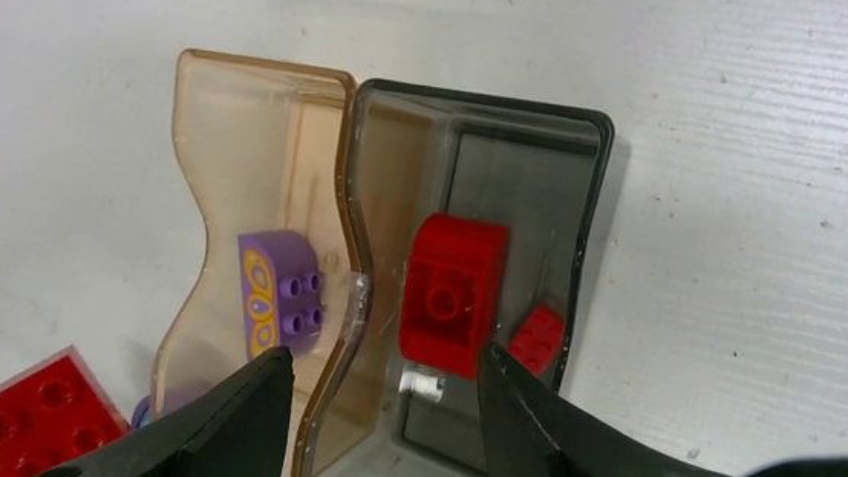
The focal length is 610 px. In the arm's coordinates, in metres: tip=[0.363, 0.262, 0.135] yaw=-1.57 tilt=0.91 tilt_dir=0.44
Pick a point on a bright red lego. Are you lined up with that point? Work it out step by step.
Bright red lego: pixel (43, 419)
Spot straight below the gripper: (519, 308)
Gap right in the picture ≈ -0.094 m
Gap up in the picture ≈ -0.021 m
Picture right, in the arm's axes = (cos(yaw), sin(yaw)) = (cos(-1.57), sin(-1.57)) = (0.001, -1.000)
Picture up, in the arm's axes = (-sin(yaw), cos(yaw)) = (1.000, 0.001)
Move = gap right × picture right + gap up × picture up = -0.094 × (0.001, -1.000) + (-0.021) × (1.000, 0.001) = (-0.021, 0.094) m
Goal = tip + move = (0.363, 0.262) + (-0.021, 0.094) = (0.342, 0.356) m
Distance to move = √((-0.021)² + 0.094²) = 0.096 m
Lined up (within 0.02 m)? 0.096 ≥ 0.02, so no
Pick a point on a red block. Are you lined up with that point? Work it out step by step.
Red block: pixel (536, 343)
Spot straight below the gripper: (519, 308)
Gap right in the picture ≈ 0.010 m
Gap up in the picture ≈ -0.012 m
Picture right, in the arm's axes = (cos(yaw), sin(yaw)) = (cos(-1.57), sin(-1.57)) = (0.001, -1.000)
Picture up, in the arm's axes = (-sin(yaw), cos(yaw)) = (1.000, 0.001)
Move = gap right × picture right + gap up × picture up = 0.010 × (0.001, -1.000) + (-0.012) × (1.000, 0.001) = (-0.012, -0.010) m
Goal = tip + move = (0.363, 0.262) + (-0.012, -0.010) = (0.351, 0.252) m
Distance to move = √((-0.012)² + (-0.010)²) = 0.016 m
Lined up (within 0.02 m)? 0.016 < 0.02, so yes
